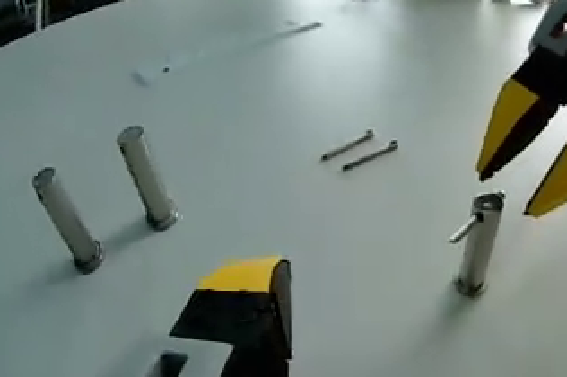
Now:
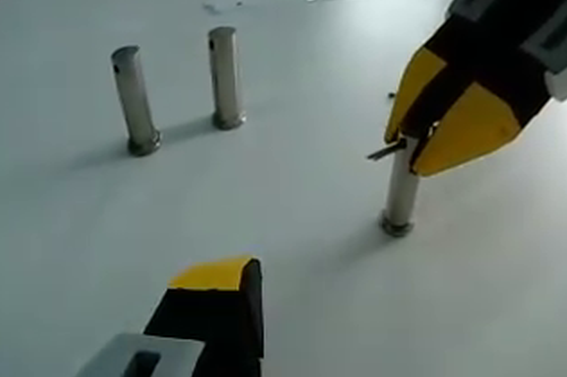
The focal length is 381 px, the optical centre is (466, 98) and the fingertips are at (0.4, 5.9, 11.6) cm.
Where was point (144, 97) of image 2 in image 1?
[75, 215]
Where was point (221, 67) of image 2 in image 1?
[138, 167]
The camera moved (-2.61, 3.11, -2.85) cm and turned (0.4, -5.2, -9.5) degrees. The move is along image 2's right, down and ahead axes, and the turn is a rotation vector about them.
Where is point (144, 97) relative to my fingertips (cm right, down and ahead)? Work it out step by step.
In image 1: (75, 215)
Lens distortion: too large to triangulate
Depth: about 16.8 cm
Right of the camera: about -19.3 cm
Down from the camera: about -0.1 cm
From the fingertips = (right, down, depth) - fingertips = (-19.3, -0.1, 16.8) - (0.4, 5.9, 11.6) = (-19.7, -6.0, 5.2) cm
Would the fingertips close on that exact spot? no
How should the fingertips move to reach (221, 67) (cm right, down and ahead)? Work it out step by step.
In image 1: (138, 167)
Lens distortion: too large to triangulate
Depth: about 20.1 cm
Right of the camera: about -15.2 cm
Down from the camera: about -2.0 cm
From the fingertips = (right, down, depth) - fingertips = (-15.2, -2.0, 20.1) - (0.4, 5.9, 11.6) = (-15.6, -7.9, 8.5) cm
Would the fingertips close on that exact spot? no
